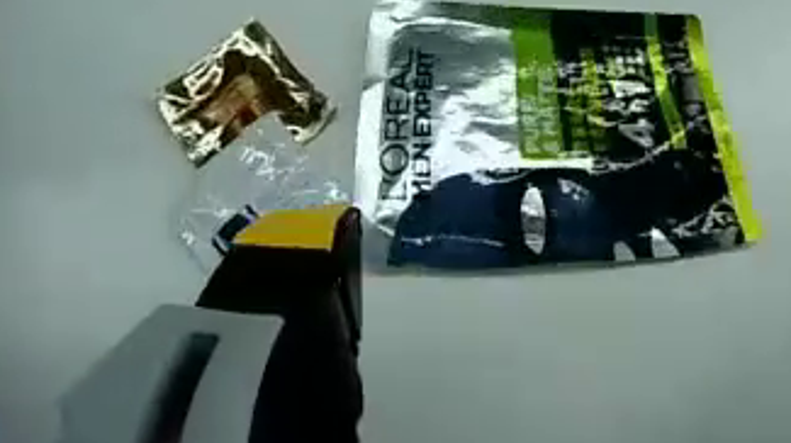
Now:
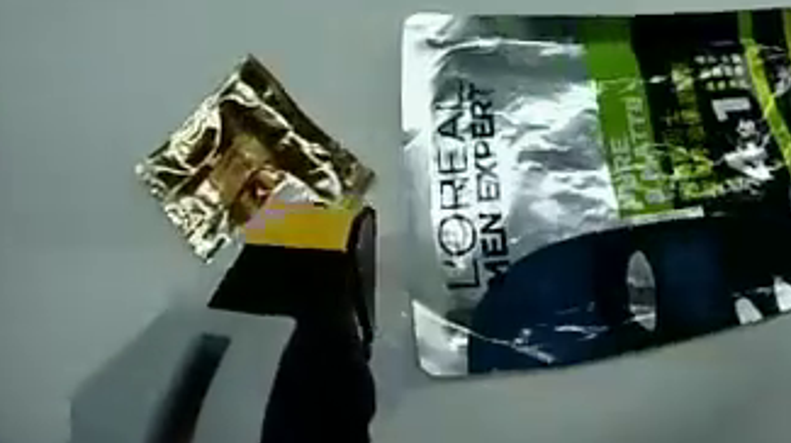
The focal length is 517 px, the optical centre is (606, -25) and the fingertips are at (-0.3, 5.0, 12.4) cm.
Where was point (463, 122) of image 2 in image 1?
[410, 77]
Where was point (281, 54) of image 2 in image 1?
[277, 19]
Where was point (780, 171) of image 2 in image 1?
[664, 142]
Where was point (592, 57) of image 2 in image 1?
[517, 39]
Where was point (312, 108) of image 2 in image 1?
[297, 60]
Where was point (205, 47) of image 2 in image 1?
[218, 11]
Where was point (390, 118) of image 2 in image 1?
[356, 70]
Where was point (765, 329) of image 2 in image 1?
[640, 269]
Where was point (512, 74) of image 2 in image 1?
[452, 46]
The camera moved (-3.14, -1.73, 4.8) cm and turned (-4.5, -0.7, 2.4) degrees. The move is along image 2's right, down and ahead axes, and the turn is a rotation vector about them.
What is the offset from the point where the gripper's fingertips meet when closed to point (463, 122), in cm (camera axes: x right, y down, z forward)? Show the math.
In image 1: (410, 77)
Lens distortion: small
Without the rotation = (410, 77) rotated by (4.5, 0.7, -2.4) degrees = (423, 43)
Parallax in y = 43 - 122 = -79 px
Pixels from centre = 43 - (-25) = 68 px
Depth = (focal length * move down - pixels from centre * move ahead) / parallax = (517 * (-1.73) - 68 * 4.8) / (-79) = (-894.41 - 326.4) / (-79) = -1220.81 / (-79) = 15.5 cm
Right of the camera ≈ -4.5 cm
Down from the camera ≈ 4.6 cm
Offset = (right, down, depth) - fingertips = (-4.5, 4.6, 15.5) - (-0.3, 5.0, 12.4) = (-4.2, -0.4, 3.1) cm
Would the fingertips close on that exact spot? no
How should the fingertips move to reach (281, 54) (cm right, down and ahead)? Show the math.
In image 1: (277, 19)
Lens distortion: large, but it has little effect on this depth
Without the rotation = (277, 19) rotated by (4.5, 0.7, -2.4) degrees = (289, -8)
Parallax in y = -8 - 54 = -62 px
Pixels from centre = -8 - (-25) = 17 px
Depth = (focal length * move down - pixels from centre * move ahead) / parallax = (517 * (-1.73) - 17 * 4.8) / (-62) = (-894.41 - 81.6) / (-62) = -976.01 / (-62) = 15.7 cm
Right of the camera ≈ -11.6 cm
Down from the camera ≈ 2.8 cm
Offset = (right, down, depth) - fingertips = (-11.6, 2.8, 15.7) - (-0.3, 5.0, 12.4) = (-11.3, -2.2, 3.3) cm
Would the fingertips close on that exact spot? no
